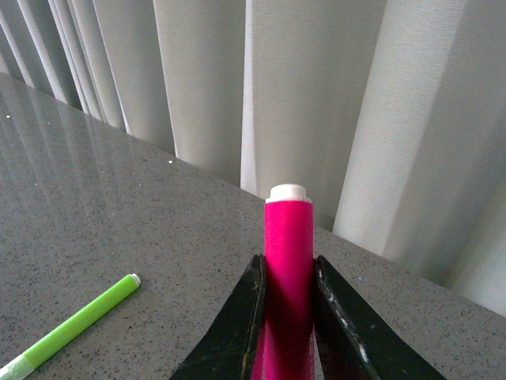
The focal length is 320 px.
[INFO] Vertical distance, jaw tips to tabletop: 184 mm
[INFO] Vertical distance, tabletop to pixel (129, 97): 75 mm
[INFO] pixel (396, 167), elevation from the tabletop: 115 mm
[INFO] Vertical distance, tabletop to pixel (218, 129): 65 mm
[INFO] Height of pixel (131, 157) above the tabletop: 0 mm
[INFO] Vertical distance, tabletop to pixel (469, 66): 206 mm
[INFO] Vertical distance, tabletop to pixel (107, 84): 89 mm
